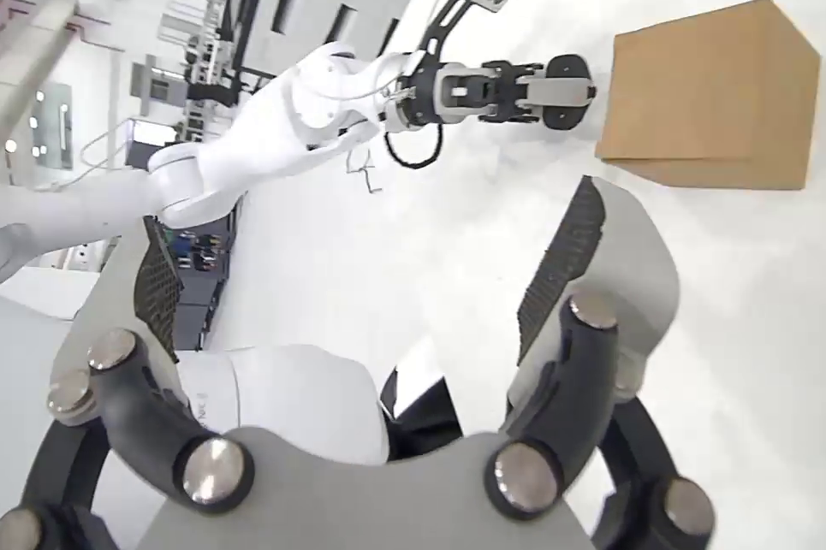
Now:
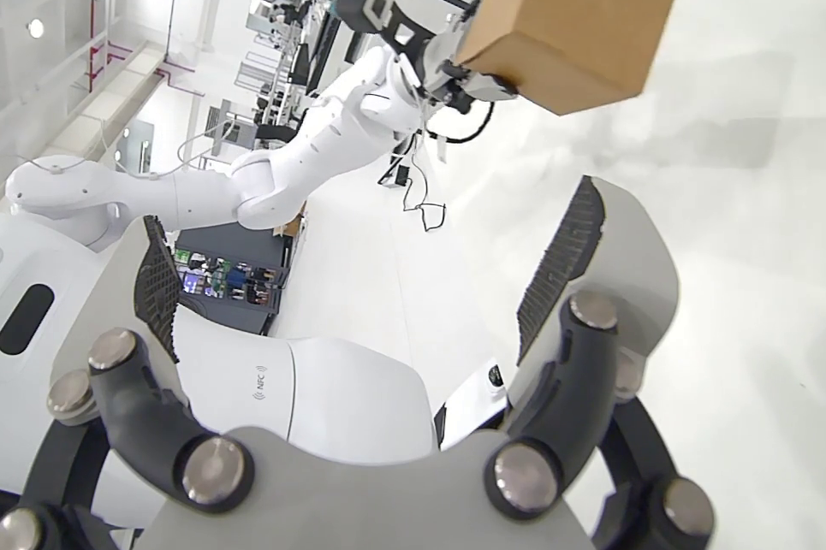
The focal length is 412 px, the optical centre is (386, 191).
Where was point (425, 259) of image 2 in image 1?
[373, 221]
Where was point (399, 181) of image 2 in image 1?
hidden
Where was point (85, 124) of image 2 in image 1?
out of view
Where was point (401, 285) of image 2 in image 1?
[351, 247]
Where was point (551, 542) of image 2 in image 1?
on the gripper
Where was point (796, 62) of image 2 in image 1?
hidden
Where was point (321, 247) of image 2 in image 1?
[268, 209]
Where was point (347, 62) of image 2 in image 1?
[275, 31]
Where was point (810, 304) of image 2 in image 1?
[728, 344]
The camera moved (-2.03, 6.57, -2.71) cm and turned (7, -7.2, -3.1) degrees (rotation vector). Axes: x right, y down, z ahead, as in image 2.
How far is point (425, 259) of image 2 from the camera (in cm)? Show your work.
Same point in image 1: (373, 221)
Lens distortion: small
With the camera's turn undone = (373, 221) rotated by (-7, 7.2, 3.1) degrees = (422, 273)
Parallax in y = 273 - 259 = 14 px
Pixels from centre = 273 - 191 = 82 px
Depth = (focal length × move down - pixels from centre × move ahead) / parallax = (412 × 6.57 - 82 × (-2.71)) / 14 = (2706.84 - (-222.22)) / 14 = 2929.06 / 14 = 209.2 cm
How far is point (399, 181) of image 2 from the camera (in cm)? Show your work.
Same point in image 1: hidden, so can't triangulate
Depth ≈ 268.0 cm
